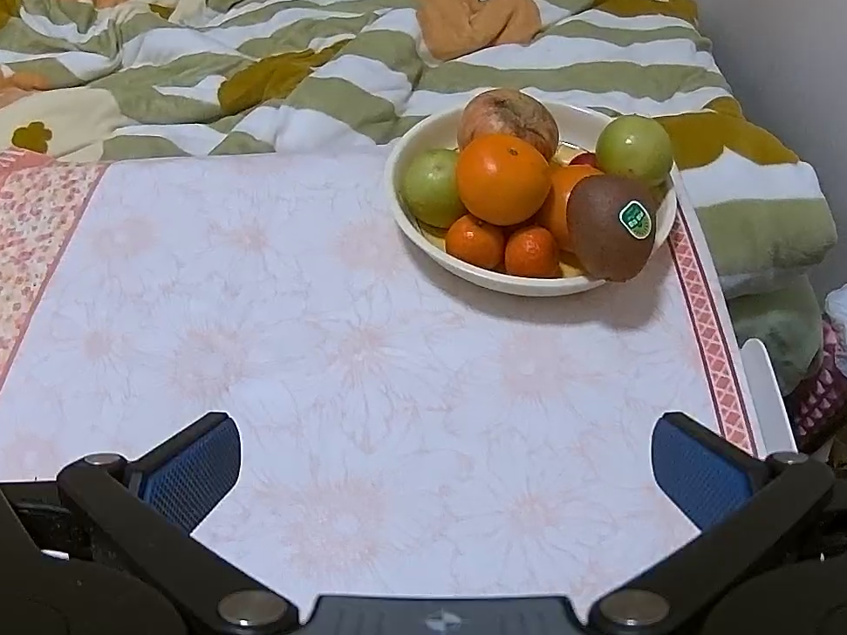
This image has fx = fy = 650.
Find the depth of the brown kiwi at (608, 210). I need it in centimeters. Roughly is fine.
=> 35 cm
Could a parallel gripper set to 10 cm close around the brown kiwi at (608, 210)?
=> yep
